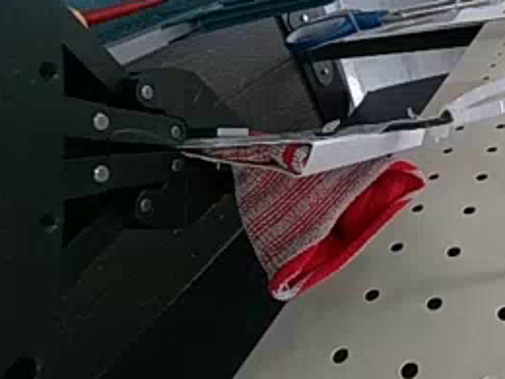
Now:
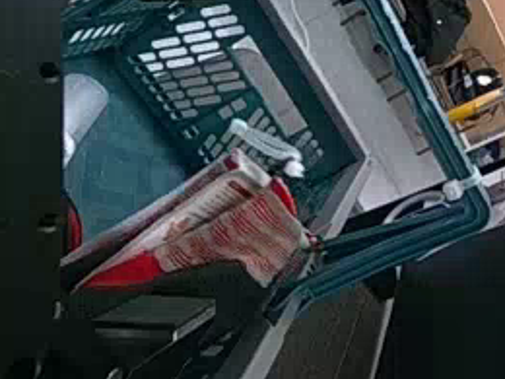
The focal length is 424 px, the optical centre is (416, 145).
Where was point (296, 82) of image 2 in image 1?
out of view
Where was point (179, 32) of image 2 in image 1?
out of view
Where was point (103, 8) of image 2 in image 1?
out of view
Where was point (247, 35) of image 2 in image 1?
out of view
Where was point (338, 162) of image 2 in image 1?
out of view
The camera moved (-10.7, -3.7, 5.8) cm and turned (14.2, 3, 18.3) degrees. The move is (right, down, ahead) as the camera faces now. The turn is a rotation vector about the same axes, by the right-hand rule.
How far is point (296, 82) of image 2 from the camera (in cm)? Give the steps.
Match in image 1: out of view, so can't triangulate
Depth ≈ 33.9 cm
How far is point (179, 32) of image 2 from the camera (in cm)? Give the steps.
Match in image 1: out of view, so can't triangulate
Depth ≈ 33.3 cm
